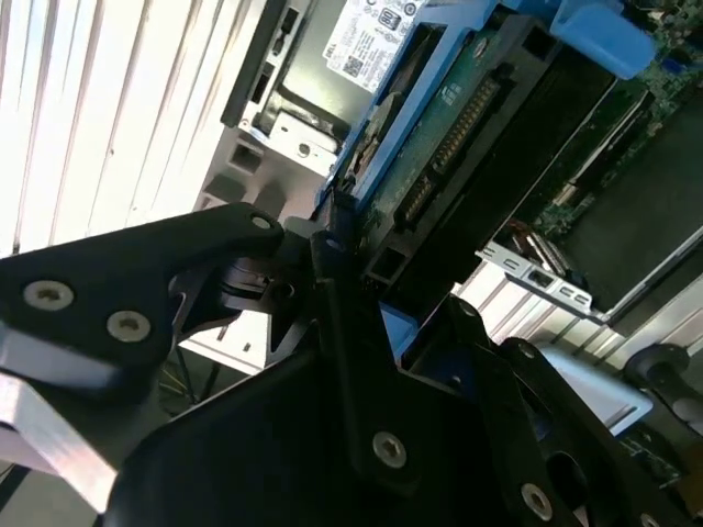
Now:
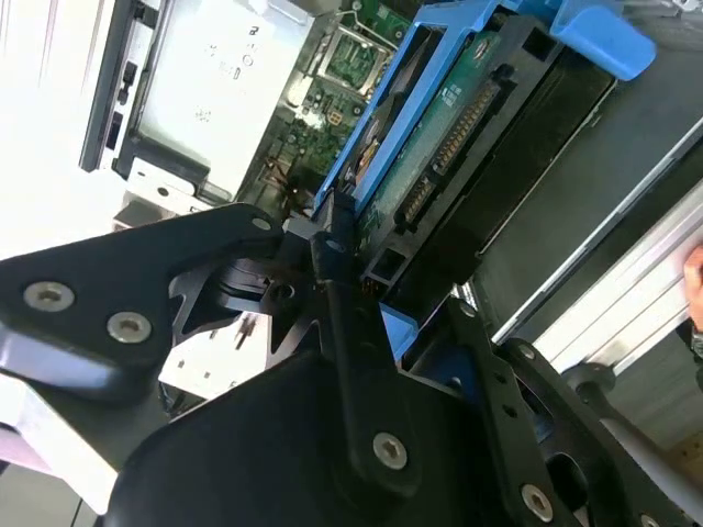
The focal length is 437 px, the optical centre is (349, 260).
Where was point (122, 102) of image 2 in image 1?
[276, 52]
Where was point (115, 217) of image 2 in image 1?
[205, 190]
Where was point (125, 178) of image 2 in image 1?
[267, 134]
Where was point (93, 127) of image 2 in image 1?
[244, 78]
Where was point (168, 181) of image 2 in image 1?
[311, 137]
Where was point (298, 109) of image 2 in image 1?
hidden
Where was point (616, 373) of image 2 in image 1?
[690, 354]
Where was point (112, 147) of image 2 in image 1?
[257, 101]
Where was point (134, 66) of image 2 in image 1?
[295, 13]
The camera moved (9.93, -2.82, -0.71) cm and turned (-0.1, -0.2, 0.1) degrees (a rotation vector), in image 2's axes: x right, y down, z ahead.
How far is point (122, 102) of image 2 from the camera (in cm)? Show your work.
Match in image 1: (276, 52)
Lens distortion: small
Without the rotation = (276, 52) rotated by (0.1, 0.2, -0.1) degrees = (277, 51)
Disparity in x = 277 - 122 = 155 px
Pixels from centre = 277 - 349 = -72 px
Depth = (focal length * move right - pixels from centre * move ahead) / disparity = (437 * 9.93 - (-72) * (-0.71)) / 155 = (4339.41 - 51.12) / 155 = 4288.29 / 155 = 27.7 cm
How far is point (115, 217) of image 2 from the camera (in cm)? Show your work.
Match in image 1: (205, 190)
Lens distortion: small
Without the rotation = (205, 190) rotated by (0.1, 0.2, -0.1) degrees = (207, 190)
Disparity in x = 207 - 115 = 92 px
Pixels from centre = 207 - 349 = -142 px
Depth = (focal length * move right - pixels from centre * move ahead) / disparity = (437 * 9.93 - (-142) * (-0.71)) / 92 = (4339.41 - 100.82) / 92 = 4238.59 / 92 = 46.1 cm
